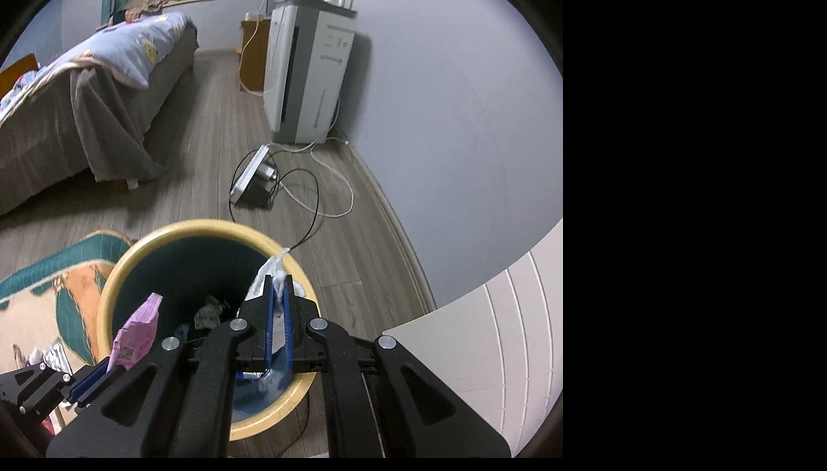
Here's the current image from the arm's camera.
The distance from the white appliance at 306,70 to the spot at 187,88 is 104 centimetres.
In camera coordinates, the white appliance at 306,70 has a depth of 58 centimetres.
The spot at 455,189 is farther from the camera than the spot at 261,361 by 29 centimetres.
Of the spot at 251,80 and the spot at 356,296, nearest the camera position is the spot at 356,296.
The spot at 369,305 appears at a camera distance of 49 centimetres.
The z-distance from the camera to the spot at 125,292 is 22 centimetres.
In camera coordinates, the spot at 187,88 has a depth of 118 centimetres.
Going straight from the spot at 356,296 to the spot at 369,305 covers 4 centimetres.
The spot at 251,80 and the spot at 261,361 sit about 144 centimetres from each other.
